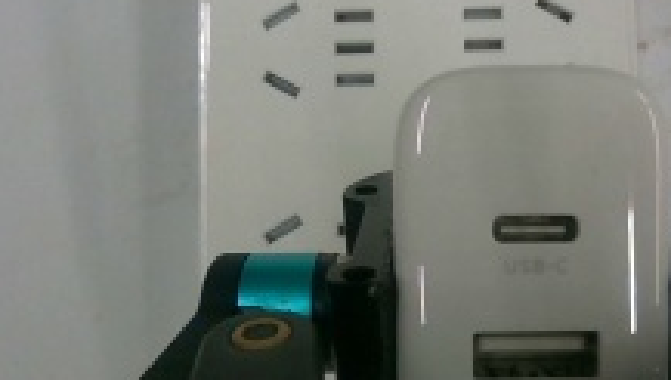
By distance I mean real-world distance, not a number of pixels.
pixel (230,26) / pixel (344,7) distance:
2 cm
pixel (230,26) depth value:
14 cm
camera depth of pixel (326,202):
13 cm
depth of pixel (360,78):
14 cm
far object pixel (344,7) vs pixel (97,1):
pixel (97,1)
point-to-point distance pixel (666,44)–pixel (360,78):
8 cm
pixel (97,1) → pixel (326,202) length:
8 cm
